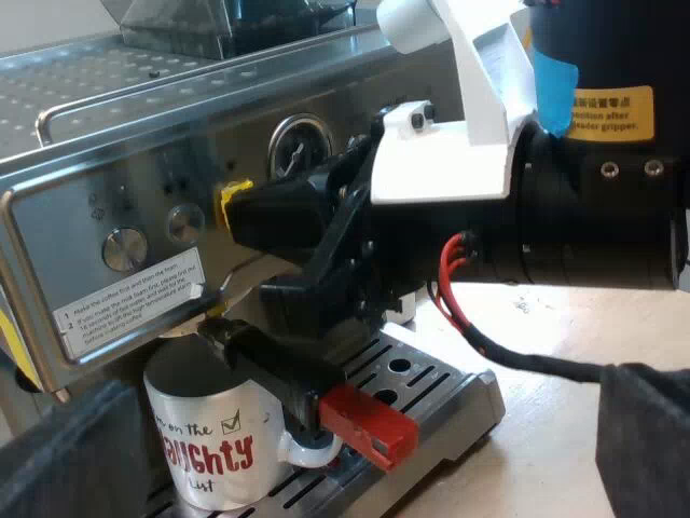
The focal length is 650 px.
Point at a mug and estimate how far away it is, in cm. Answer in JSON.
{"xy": [229, 445], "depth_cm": 40.5}
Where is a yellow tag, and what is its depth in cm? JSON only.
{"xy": [615, 113], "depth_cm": 20.4}
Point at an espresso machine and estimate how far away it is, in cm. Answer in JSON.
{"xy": [133, 128], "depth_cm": 27.3}
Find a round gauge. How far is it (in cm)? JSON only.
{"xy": [300, 140], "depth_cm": 33.8}
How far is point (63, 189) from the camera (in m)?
0.259
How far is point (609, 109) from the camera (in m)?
0.204
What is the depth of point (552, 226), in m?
0.228
